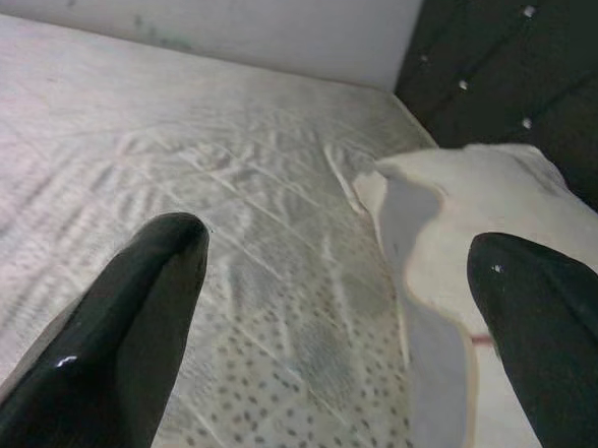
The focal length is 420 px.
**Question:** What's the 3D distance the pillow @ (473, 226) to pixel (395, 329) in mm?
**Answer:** Approximately 159 mm

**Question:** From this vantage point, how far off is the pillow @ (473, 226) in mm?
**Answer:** Approximately 459 mm

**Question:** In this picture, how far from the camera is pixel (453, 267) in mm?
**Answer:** Approximately 427 mm

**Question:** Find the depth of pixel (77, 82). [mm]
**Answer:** Approximately 909 mm

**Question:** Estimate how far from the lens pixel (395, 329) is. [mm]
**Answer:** Approximately 511 mm

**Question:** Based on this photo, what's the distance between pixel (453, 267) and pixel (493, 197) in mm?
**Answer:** Approximately 130 mm

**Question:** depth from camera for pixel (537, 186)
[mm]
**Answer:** Approximately 528 mm

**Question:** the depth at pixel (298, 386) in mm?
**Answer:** Approximately 417 mm

